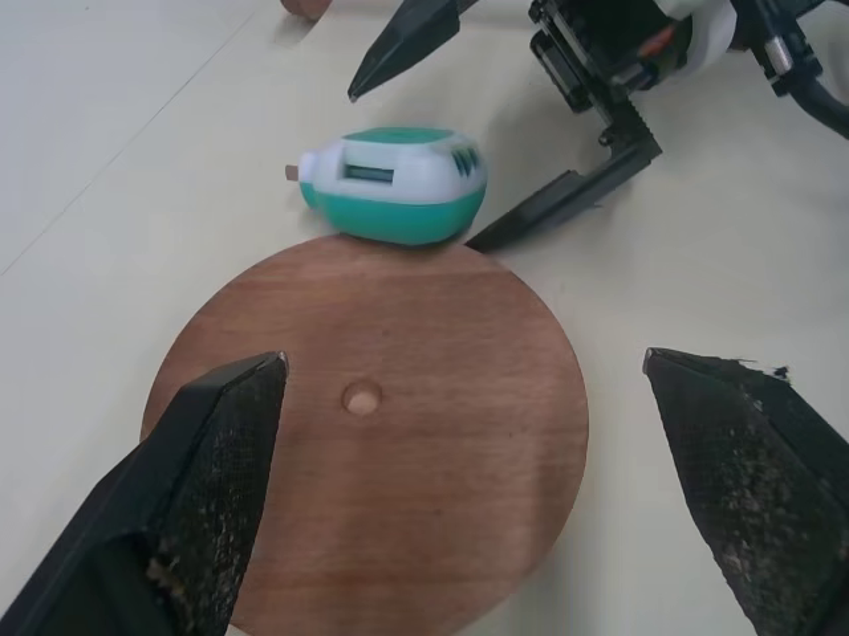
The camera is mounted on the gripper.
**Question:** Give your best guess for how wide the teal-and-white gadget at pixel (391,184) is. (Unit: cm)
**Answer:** 4.4 cm.

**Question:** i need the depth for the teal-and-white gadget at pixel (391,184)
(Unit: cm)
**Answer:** 18.5 cm.

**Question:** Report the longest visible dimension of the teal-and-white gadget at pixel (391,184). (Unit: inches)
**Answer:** 2.9 in.

